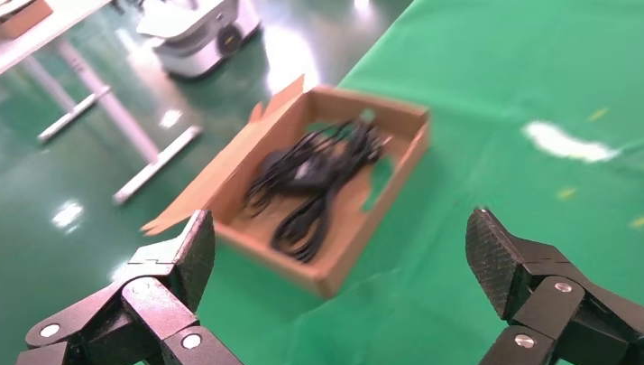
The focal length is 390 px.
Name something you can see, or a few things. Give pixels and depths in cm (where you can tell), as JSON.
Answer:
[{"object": "cord", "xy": [301, 227]}, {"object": "mouse", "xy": [307, 163], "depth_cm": 50.0}]

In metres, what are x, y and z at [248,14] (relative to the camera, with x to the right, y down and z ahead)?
(-0.433, -0.980, 2.334)

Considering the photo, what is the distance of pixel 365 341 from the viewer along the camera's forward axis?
365 mm

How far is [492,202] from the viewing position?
42.3 cm

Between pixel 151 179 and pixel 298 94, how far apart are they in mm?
1503

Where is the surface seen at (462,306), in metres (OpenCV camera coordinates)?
(0.132, 0.117, 0.365)

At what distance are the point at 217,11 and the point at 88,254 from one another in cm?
139.7

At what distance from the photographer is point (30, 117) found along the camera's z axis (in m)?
2.496

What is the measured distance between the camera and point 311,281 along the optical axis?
382 millimetres

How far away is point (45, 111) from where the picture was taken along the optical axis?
2494 millimetres

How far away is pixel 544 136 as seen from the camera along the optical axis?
0.461 m

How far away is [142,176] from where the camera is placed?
6.141ft

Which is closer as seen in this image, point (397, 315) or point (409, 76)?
point (397, 315)

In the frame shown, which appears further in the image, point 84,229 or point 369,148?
point 84,229

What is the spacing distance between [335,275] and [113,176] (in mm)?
1905

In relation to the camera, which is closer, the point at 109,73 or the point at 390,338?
the point at 390,338

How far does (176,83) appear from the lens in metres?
2.324

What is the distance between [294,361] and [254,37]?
237.8 centimetres
